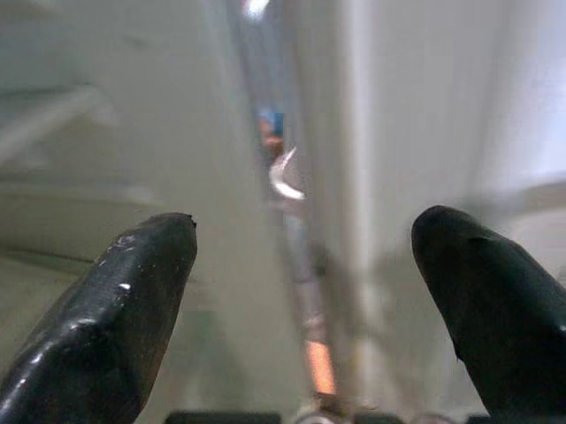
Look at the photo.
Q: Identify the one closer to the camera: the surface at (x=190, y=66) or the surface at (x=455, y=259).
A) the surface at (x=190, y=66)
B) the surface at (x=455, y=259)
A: B
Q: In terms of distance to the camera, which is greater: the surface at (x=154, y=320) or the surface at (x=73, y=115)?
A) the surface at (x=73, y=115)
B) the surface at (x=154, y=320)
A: A
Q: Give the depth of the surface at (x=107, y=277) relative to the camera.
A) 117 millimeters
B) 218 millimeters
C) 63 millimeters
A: C
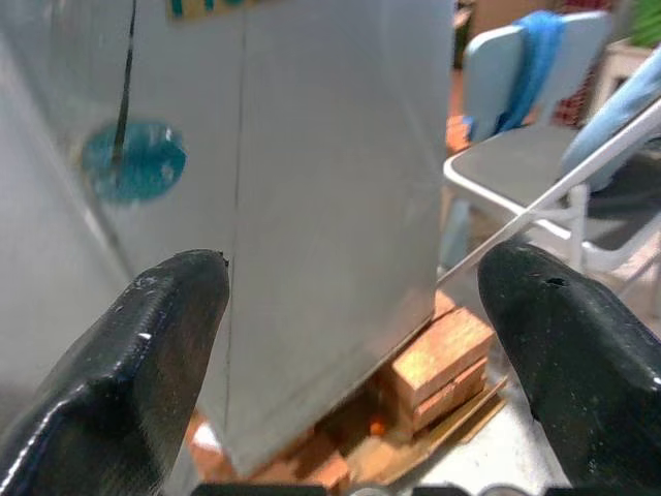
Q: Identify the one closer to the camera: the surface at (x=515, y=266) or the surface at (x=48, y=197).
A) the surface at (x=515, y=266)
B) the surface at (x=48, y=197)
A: A
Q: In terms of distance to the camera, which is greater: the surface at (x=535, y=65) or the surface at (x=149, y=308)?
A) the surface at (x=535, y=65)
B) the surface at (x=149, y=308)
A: A
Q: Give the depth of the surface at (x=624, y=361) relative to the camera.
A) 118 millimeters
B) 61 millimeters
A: B
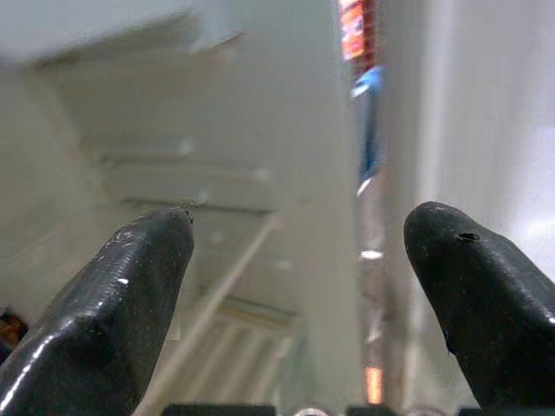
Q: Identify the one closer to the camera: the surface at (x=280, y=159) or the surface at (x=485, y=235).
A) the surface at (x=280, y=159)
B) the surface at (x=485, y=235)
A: B
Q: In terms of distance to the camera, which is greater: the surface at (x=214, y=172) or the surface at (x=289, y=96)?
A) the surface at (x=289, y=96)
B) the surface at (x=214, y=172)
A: B
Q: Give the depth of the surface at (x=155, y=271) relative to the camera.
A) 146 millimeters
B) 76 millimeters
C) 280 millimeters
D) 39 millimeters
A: B
